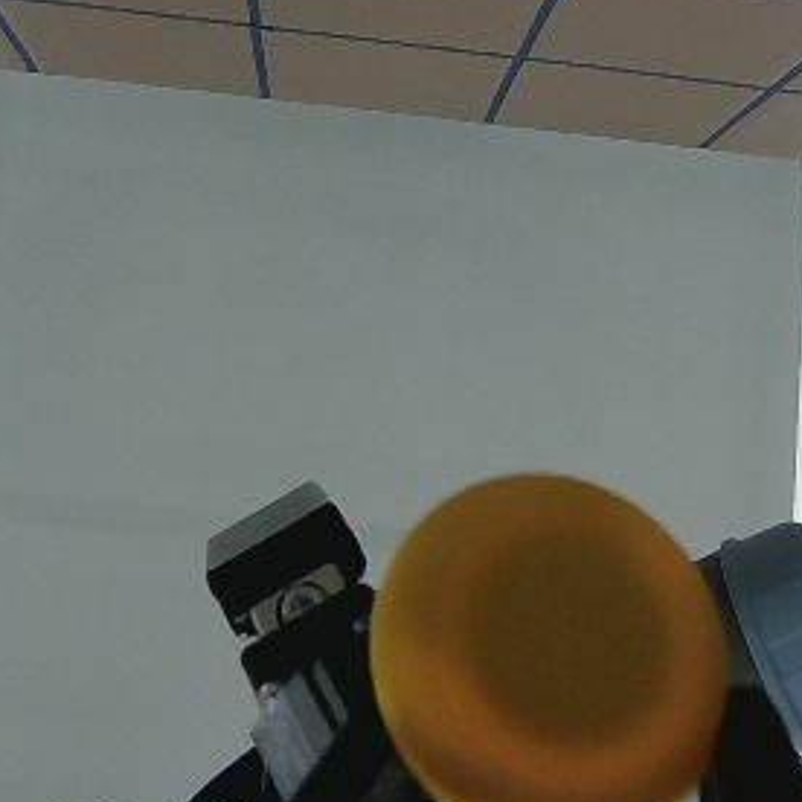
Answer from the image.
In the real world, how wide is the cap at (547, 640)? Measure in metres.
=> 0.039 m wide.
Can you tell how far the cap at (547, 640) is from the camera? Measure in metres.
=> Its depth is about 0.146 m.
